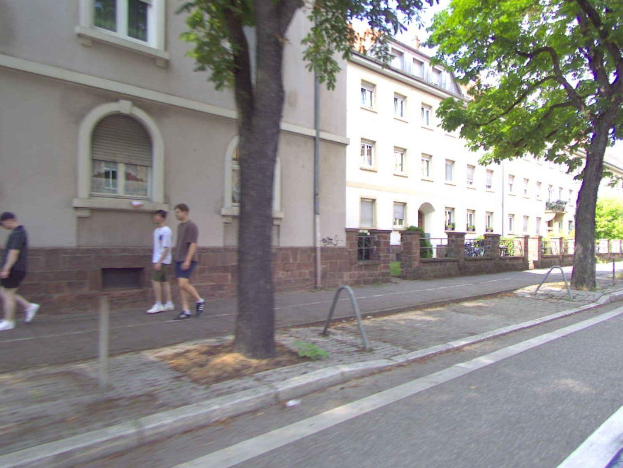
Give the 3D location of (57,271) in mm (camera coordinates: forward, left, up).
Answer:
(7185, 4410, -619)

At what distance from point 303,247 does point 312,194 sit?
140 cm

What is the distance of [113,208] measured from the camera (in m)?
7.84

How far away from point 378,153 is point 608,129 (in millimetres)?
11176

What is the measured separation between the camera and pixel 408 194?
24.2 metres

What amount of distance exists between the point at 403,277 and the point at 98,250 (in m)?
9.89

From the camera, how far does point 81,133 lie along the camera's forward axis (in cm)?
747

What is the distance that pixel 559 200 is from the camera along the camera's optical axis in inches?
1472

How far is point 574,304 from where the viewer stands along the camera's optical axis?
10460 millimetres

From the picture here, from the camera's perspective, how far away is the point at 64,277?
7.25 m

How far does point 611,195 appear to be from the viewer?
43833mm

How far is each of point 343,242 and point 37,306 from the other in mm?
7699

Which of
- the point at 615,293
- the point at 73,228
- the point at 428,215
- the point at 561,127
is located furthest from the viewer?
the point at 428,215

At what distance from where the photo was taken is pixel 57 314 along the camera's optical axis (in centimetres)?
712

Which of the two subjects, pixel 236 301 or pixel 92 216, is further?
pixel 236 301

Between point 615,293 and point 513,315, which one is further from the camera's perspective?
point 615,293

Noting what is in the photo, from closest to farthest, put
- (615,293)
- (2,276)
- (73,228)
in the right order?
(2,276) < (73,228) < (615,293)

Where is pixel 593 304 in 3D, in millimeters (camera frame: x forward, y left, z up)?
(10632, -6971, -1674)

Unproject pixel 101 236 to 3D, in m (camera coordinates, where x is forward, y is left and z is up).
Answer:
(7.75, 3.93, -0.04)

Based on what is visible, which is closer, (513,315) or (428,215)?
(513,315)

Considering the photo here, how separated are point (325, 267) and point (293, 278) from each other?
45.6 inches

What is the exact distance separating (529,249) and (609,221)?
24015mm

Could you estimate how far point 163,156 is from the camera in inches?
335
